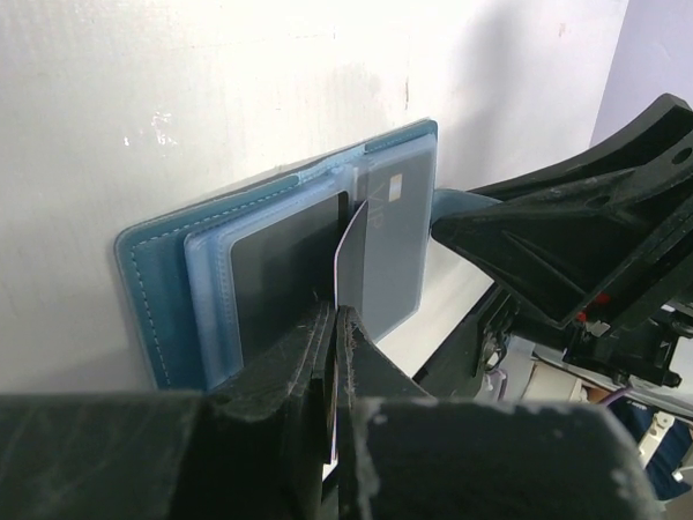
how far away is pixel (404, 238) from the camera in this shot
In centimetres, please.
21.0 cm
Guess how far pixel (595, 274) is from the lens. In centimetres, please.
21.0 cm
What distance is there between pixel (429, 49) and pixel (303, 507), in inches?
7.1 in
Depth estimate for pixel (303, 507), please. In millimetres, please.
74 mm
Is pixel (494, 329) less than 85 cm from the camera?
yes
